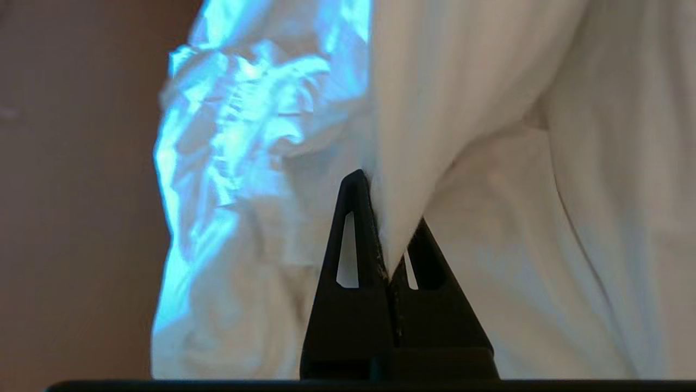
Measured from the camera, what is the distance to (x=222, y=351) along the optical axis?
0.315 meters

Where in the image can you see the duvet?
[462, 81]
